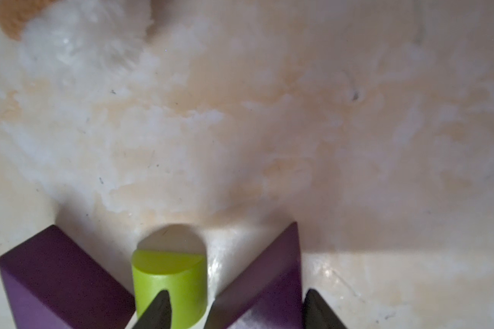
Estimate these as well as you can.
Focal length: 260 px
If things can only be pushed leftward in the camera's view, which of the lime-green stub or the outer purple triangle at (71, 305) should be pushed to widen the gap between them? the outer purple triangle
If the image were rotated by four quarter turns, would the outer purple triangle sit on the left or right? left
